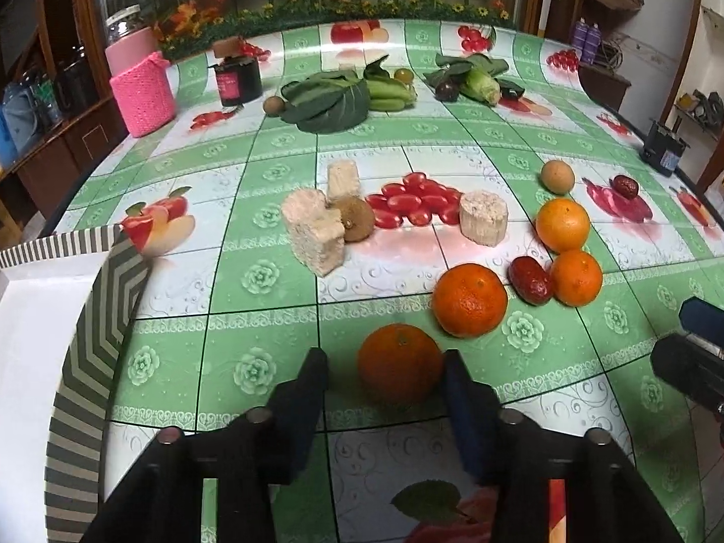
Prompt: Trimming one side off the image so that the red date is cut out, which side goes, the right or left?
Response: Right.

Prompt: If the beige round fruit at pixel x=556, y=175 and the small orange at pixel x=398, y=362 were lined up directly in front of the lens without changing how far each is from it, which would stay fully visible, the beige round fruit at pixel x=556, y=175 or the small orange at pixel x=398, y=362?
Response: The small orange.

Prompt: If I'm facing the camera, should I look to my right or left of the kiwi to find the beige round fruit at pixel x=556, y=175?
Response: Left.

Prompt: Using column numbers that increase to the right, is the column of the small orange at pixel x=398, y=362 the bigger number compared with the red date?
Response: No.

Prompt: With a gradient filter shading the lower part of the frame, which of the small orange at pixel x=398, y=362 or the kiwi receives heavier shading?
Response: The small orange.

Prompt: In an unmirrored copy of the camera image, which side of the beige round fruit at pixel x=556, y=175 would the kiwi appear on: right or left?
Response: Left.

